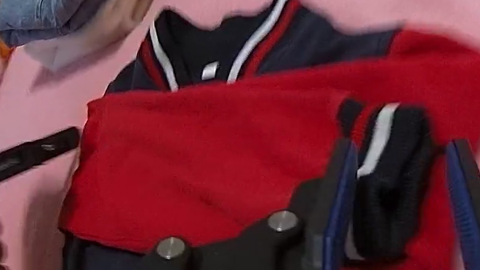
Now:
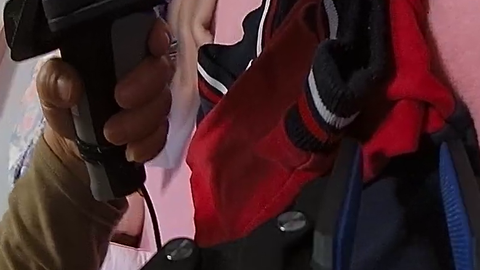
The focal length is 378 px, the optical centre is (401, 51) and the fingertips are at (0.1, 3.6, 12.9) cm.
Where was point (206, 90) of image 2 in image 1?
[148, 57]
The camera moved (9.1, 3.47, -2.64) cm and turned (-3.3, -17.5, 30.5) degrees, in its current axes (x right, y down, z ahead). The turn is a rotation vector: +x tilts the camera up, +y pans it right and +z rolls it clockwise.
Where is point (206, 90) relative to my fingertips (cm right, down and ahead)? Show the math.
Same point in image 1: (148, 57)
Lens distortion: large, but it mostly cancels out here
Corrected for the turn = (148, 57) rotated by (3.3, 17.5, -30.5) degrees = (313, 120)
Parallax in x = 313 − 206 = 107 px
Pixels from centre = 313 − 401 = -88 px
Depth = (focal length × move right − pixels from centre × move ahead) / parallax = (378 × 9.1 − (-88) × (-2.64)) / 107 = (3439.8 − 232.32) / 107 = 3207.48 / 107 = 30.0 cm
Right of the camera ≈ -17.2 cm
Down from the camera ≈ 3.5 cm
From the fingertips = (right, down, depth) − fingertips = (-17.2, 3.5, 30.0) − (0.1, 3.6, 12.9) = (-17.3, -0.1, 17.1) cm
If I closed now, would that point be between the fingertips? no
